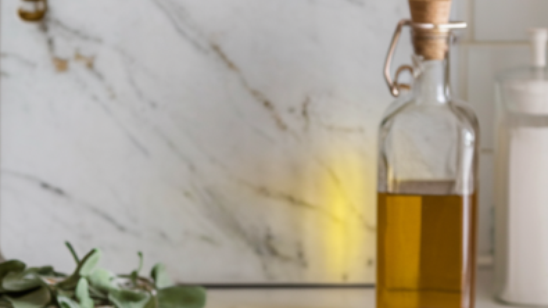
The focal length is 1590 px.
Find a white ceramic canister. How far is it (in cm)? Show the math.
Location: (537, 183)
Edge pixels: (534, 305), (537, 28)
Apparent size = sqrt((537 - 534)^2 + (305 - 28)^2) = 277 px
Physical size: about 22.9 cm
Depth = focal length * physical size / apparent size = 1590 * 22.9 / 277 = 131.4 cm
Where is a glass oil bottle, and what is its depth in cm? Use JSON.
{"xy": [426, 185], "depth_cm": 121.9}
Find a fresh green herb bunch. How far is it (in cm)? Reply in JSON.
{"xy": [86, 293], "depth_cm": 114.3}
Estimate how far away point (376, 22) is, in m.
1.36
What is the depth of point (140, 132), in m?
1.39
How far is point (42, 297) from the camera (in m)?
1.15
